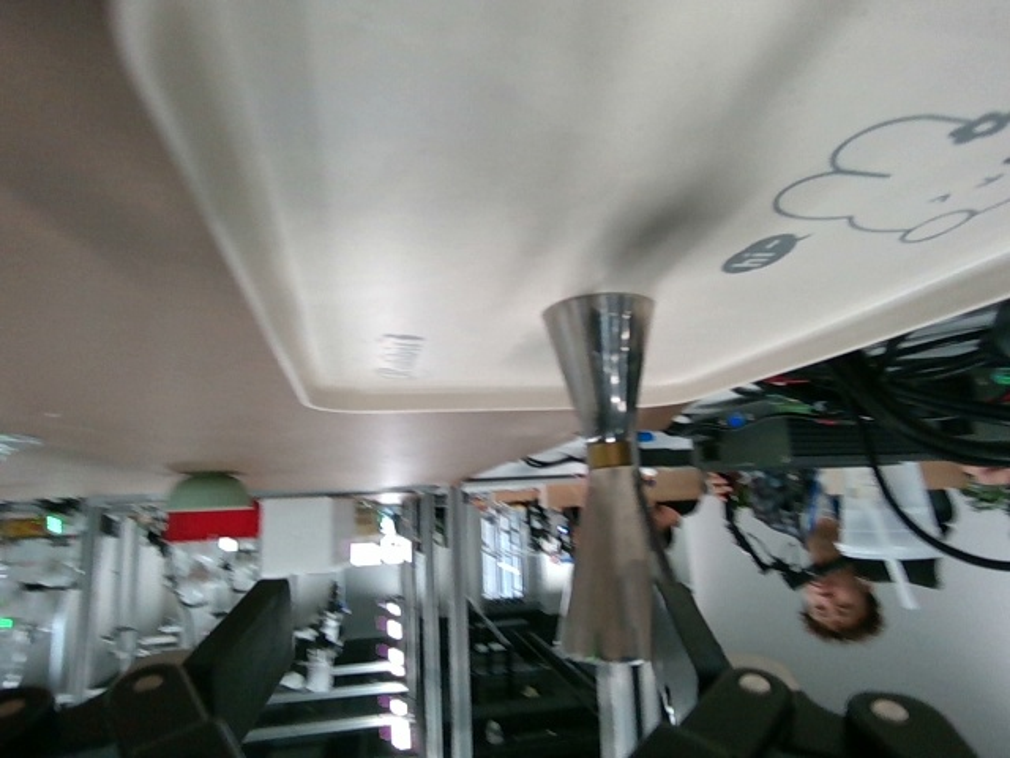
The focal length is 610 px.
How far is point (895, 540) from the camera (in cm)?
72.5
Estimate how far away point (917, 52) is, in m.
0.097
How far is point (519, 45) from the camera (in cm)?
9.0
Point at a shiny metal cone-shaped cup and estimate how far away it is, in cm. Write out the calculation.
Pixel: (597, 330)
Endpoints: (598, 294), (598, 660)
Apparent size = 660 − 294 = 366 px
Real size ≈ 11.6 cm
Distance = focal length × real size / apparent size = 610 × 11.6 / 366 = 19.3 cm
